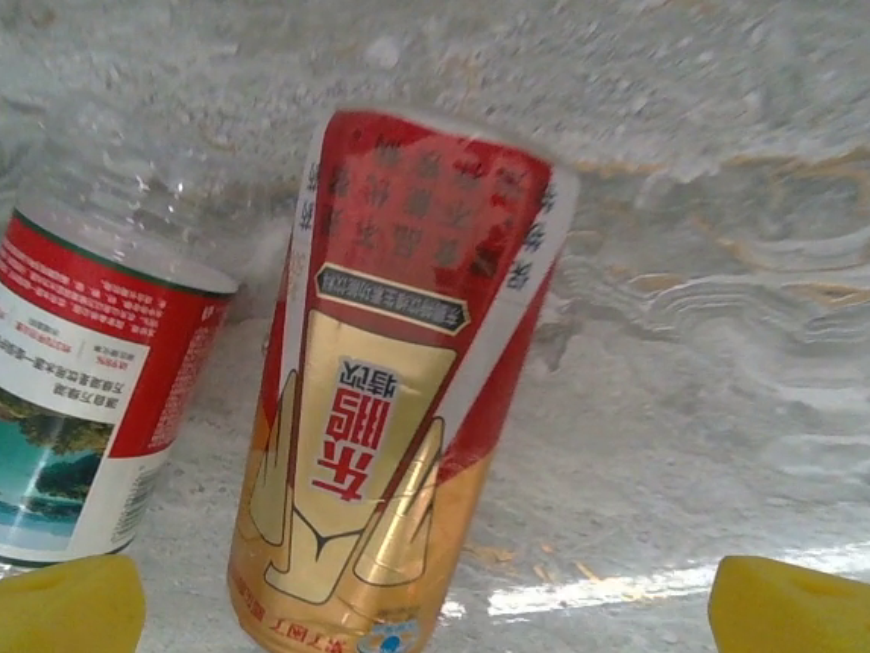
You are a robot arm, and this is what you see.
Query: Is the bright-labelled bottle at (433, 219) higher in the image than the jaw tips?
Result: yes
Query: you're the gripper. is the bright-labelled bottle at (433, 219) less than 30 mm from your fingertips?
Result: no
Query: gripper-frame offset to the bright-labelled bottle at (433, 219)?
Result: 2 mm right, then 44 mm up, then 64 mm forward
